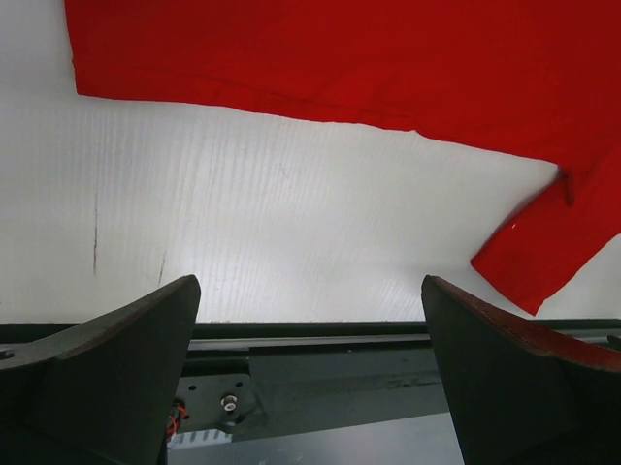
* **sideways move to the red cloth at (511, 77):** Right: 136 millimetres
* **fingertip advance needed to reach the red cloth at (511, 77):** 165 millimetres
